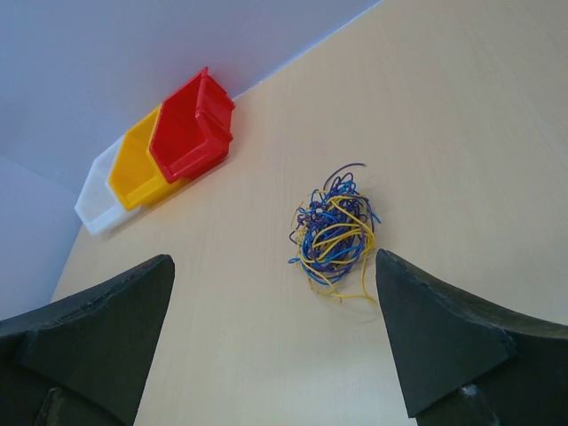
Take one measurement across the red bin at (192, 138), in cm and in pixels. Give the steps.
Physical size ≈ 17.0 cm
Edges: (155, 159), (230, 100)
Apparent size = √((230 - 155)² + (159 - 100)²) = 95 px
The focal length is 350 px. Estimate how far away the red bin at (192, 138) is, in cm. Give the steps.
Depth = focal length × physical size / apparent size = 350 × 17.0 / 95 = 62.6 cm
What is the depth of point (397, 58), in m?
0.426
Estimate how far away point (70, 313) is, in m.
0.084
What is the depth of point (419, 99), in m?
0.371
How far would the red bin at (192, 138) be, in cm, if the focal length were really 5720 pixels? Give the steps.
Depth = focal length × physical size / apparent size = 5720 × 17.0 / 95 = 1023.6 cm
